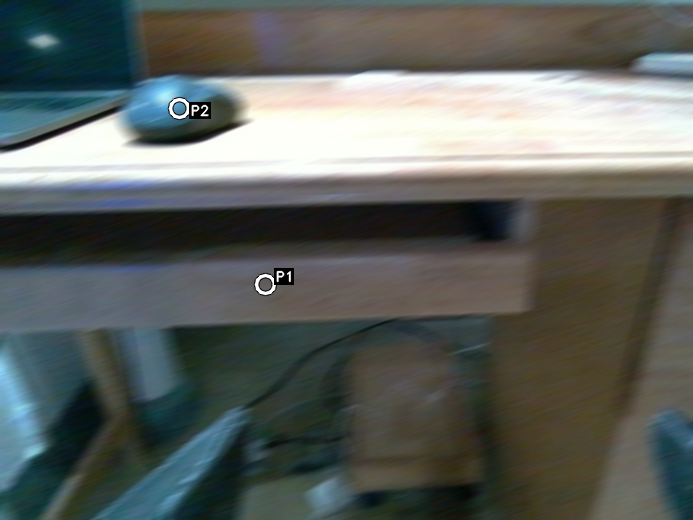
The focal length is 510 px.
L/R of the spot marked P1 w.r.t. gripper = left
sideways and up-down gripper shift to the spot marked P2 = left 6 inches; up 1 inch
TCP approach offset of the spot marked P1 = 9 inches
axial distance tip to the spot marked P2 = 11 inches
